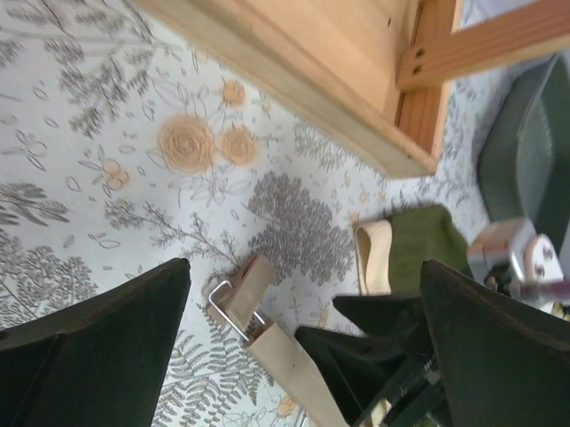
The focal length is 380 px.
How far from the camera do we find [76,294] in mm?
219

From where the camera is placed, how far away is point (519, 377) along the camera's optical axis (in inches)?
2.98

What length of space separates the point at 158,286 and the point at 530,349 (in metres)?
0.101

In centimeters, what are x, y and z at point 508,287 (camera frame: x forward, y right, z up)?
(17.4, 10.6, -3.5)

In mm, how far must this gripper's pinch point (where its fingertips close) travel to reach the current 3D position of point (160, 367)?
60

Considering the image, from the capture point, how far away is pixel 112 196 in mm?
233

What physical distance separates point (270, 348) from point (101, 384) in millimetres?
224

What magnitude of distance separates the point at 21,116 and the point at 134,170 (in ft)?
0.199

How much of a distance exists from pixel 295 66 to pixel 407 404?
0.226m

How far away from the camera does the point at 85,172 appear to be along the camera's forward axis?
224 millimetres

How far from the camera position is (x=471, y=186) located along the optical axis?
0.534m

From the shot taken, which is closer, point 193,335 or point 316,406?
point 193,335

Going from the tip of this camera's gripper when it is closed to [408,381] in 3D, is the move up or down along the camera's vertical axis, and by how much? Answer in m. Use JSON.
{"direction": "down", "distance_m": 0.071}

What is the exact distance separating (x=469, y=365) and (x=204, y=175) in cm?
21.2

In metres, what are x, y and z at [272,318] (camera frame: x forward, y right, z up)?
(0.306, -0.009, -0.083)

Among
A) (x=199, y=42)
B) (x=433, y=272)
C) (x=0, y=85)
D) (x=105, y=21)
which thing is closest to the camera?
(x=433, y=272)

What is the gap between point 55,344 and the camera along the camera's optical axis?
7.5cm

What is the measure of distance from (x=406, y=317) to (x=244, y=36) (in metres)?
0.222

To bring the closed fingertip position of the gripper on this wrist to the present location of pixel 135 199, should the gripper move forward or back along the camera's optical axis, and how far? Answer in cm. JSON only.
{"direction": "forward", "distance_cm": 9.2}

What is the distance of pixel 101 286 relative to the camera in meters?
0.228

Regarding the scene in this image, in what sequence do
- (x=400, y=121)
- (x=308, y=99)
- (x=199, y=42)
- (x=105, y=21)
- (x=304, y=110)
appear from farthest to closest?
(x=400, y=121) → (x=304, y=110) → (x=308, y=99) → (x=199, y=42) → (x=105, y=21)

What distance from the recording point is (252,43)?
0.245m

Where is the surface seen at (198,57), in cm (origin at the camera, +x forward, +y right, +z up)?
(26.9, -5.9, 10.8)

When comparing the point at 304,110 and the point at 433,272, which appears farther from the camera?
the point at 304,110

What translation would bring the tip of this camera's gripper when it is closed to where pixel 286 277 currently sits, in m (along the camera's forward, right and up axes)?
(0.166, -0.006, -0.031)

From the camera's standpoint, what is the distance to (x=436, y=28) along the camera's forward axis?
1.344 feet

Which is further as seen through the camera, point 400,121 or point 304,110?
point 400,121
